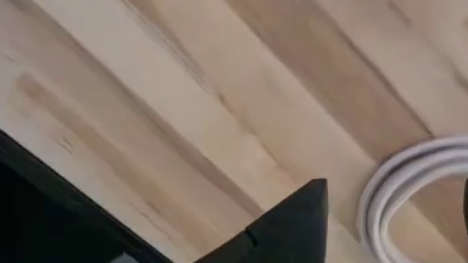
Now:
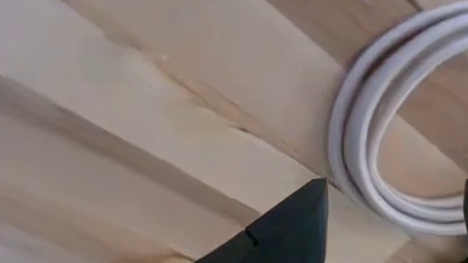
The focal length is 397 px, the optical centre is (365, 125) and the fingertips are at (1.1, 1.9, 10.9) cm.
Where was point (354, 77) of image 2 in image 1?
[384, 170]
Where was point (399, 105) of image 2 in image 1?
[410, 194]
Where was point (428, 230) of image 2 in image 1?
out of view
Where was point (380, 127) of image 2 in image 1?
[394, 206]
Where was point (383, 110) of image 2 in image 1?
[398, 195]
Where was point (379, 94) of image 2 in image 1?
[397, 184]
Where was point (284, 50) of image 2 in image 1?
[339, 146]
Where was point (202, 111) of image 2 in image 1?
[282, 174]
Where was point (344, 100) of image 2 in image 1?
[374, 183]
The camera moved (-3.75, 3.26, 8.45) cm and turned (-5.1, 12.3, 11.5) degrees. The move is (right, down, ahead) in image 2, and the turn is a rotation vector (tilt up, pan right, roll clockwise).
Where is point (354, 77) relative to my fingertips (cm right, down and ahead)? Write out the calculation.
Same point in image 1: (384, 170)
Lens distortion: small
Without the rotation = (384, 170) rotated by (5.1, -12.3, -11.5) degrees = (304, 139)
Shift in y = 139 − 77 = 62 px
Pixels from centre = 139 − 125 = 14 px
Depth = (focal length × move down − pixels from centre × move ahead) / shift = (397 × 3.26 − 14 × 8.45) / 62 = (1294.22 − 118.3) / 62 = 1175.92 / 62 = 19.0 cm
Right of the camera = (x − centre x) × depth / focal length = (354 − 365) × 19.0 / 397 = -0.5 cm
Down from the camera = (y − centre y) × depth / focal length = (77 − 125) × 19.0 / 397 = -2.3 cm
Offset = (right, down, depth) − fingertips = (-0.5, -2.3, 19.0) − (1.1, 1.9, 10.9) = (-1.6, -4.2, 8.1) cm
Between the fingers? no
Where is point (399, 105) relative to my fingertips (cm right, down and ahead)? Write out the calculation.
Same point in image 1: (410, 194)
Lens distortion: small
Without the rotation = (410, 194) rotated by (5.1, -12.3, -11.5) degrees = (334, 156)
Shift in x = 334 − 399 = -65 px
Pixels from centre = 334 − 365 = -31 px
Depth = (focal length × move right − pixels from centre × move ahead) / shift = (397 × (-3.75) − (-31) × 8.45) / (-65) = (-1488.75 − (-261.95)) / (-65) = -1226.8 / (-65) = 18.9 cm
Right of the camera = (x − centre x) × depth / focal length = (399 − 365) × 18.9 / 397 = 1.6 cm
Down from the camera = (y − centre y) × depth / focal length = (105 − 125) × 18.9 / 397 = -1.0 cm
Offset = (right, down, depth) − fingertips = (1.6, -1.0, 18.9) − (1.1, 1.9, 10.9) = (0.5, -2.9, 8.0) cm
Between the fingers? no
